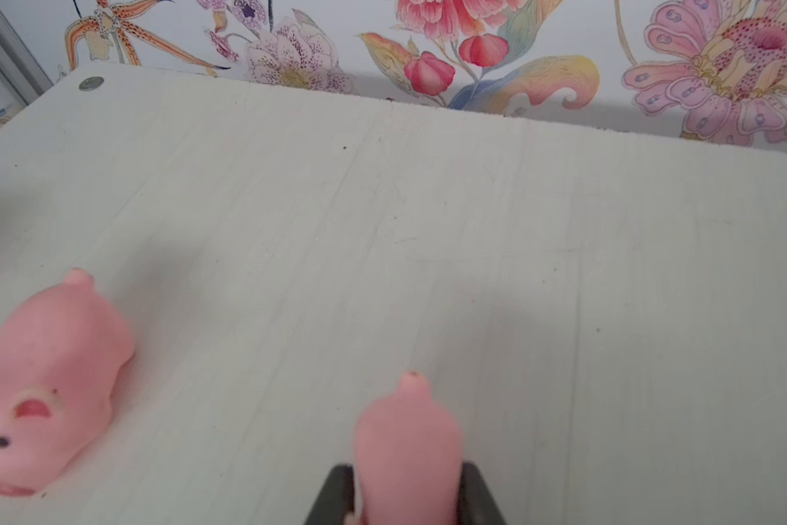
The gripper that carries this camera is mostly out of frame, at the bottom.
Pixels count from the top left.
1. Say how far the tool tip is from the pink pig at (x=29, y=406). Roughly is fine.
9 centimetres
